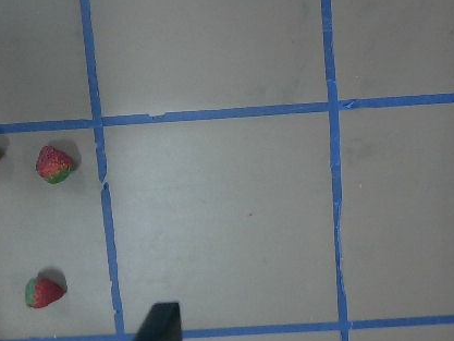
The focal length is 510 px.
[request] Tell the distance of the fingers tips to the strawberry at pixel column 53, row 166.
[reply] About 42.0 centimeters from the strawberry at pixel column 53, row 166.
